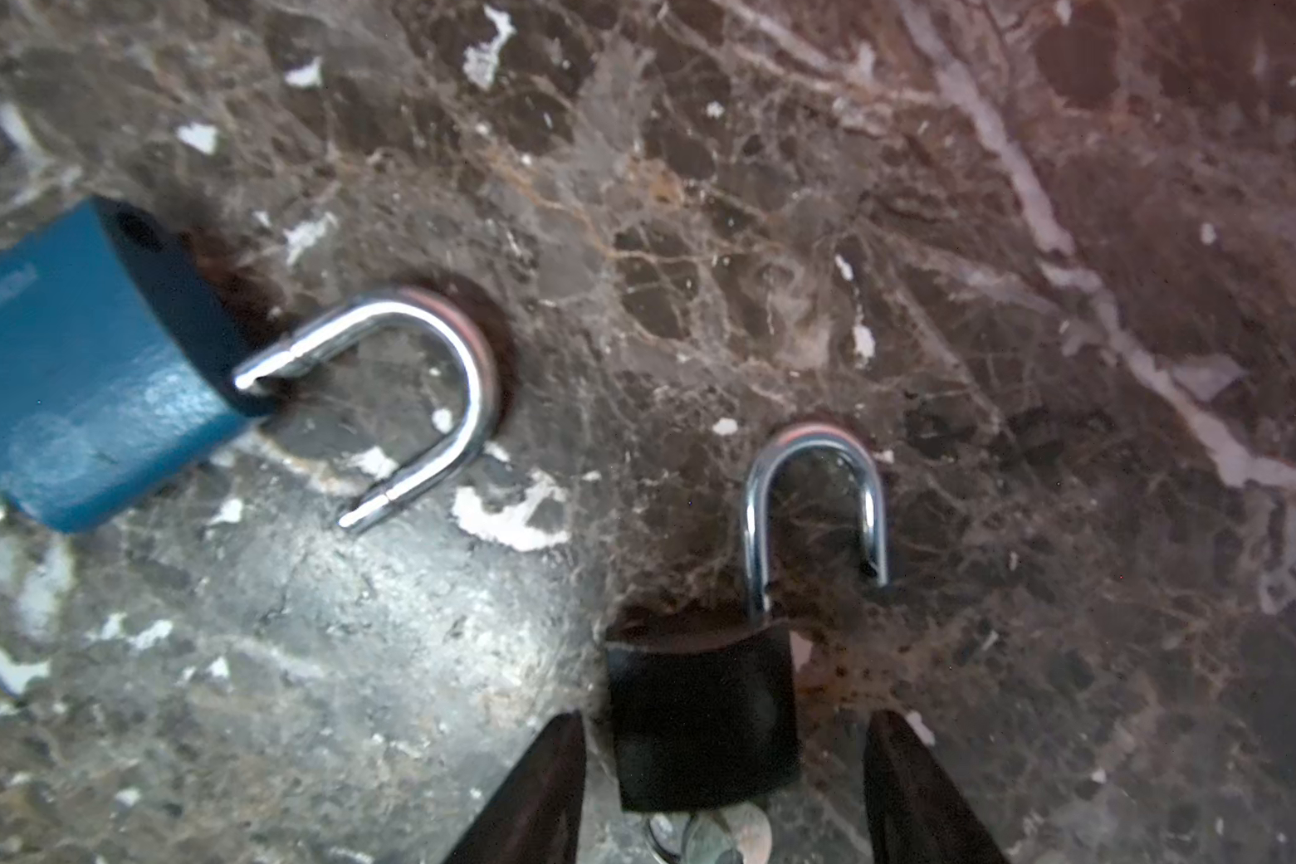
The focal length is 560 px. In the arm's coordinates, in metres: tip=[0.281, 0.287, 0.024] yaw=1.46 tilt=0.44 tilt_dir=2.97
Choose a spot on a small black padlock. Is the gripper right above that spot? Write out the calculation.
Small black padlock: at (701, 670)
Going straight down, the gripper lands at: (714, 744)
Error right in the picture ≈ -0.002 m
Error up in the picture ≈ 0.013 m
Picture right, in the arm's axes = (cos(yaw), sin(yaw)) = (cos(1.46), sin(1.46)) = (0.111, 0.994)
Picture up, in the arm's axes = (-sin(yaw), cos(yaw)) = (-0.994, 0.111)
Move = error right × picture right + error up × picture up = -0.002 × (0.111, 0.994) + 0.013 × (-0.994, 0.111) = (-0.013, -0.001) m
Goal = tip + move = (0.281, 0.287) + (-0.013, -0.001) = (0.268, 0.286) m
Length of the move = √((-0.013)² + (-0.001)²) = 0.013 m
Lined up (within 0.02 m)? 0.013 < 0.02, so yes
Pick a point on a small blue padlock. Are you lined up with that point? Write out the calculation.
Small blue padlock: at (98, 376)
Going straight down, the gripper lands at: (714, 744)
Error right in the picture ≈ -0.092 m
Error up in the picture ≈ 0.057 m
Picture right, in the arm's axes = (cos(yaw), sin(yaw)) = (cos(1.46), sin(1.46)) = (0.111, 0.994)
Picture up, in the arm's axes = (-sin(yaw), cos(yaw)) = (-0.994, 0.111)
Move = error right × picture right + error up × picture up = -0.092 × (0.111, 0.994) + 0.057 × (-0.994, 0.111) = (-0.067, -0.085) m
Goal = tip + move = (0.281, 0.287) + (-0.067, -0.085) = (0.214, 0.202) m
Length of the move = √((-0.067)² + (-0.085)²) = 0.108 m
Lined up (within 0.02 m)? 0.108 ≥ 0.02, so no
